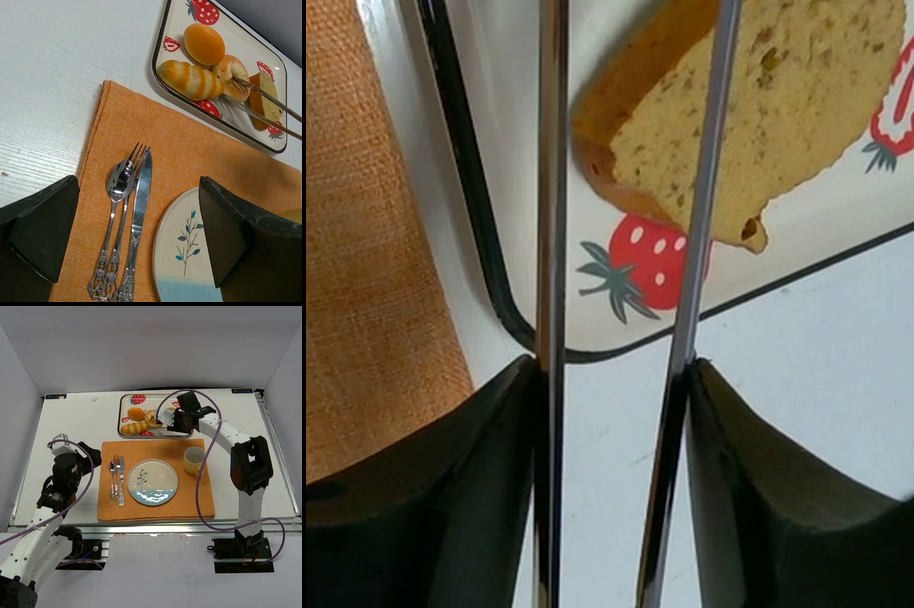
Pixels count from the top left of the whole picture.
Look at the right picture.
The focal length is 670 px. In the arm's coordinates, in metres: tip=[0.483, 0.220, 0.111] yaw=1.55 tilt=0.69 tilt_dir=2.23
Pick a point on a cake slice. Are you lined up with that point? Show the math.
Cake slice: pixel (810, 45)
Going straight down, the gripper lands at: (487, 250)
Gap right in the image ≈ 0.108 m
Gap up in the image ≈ 0.056 m
Image right, in the arm's axes = (cos(yaw), sin(yaw)) = (cos(1.55), sin(1.55)) = (0.021, 1.000)
Image up, in the arm's axes = (-sin(yaw), cos(yaw)) = (-1.000, 0.021)
Move = gap right × image right + gap up × image up = 0.108 × (0.021, 1.000) + 0.056 × (-1.000, 0.021) = (-0.054, 0.109) m
Goal = tip + move = (0.483, 0.220) + (-0.054, 0.109) = (0.429, 0.329) m
Length of the move = √((-0.054)² + 0.109²) = 0.122 m
Lined up (within 0.02 m)? 0.122 ≥ 0.02, so no
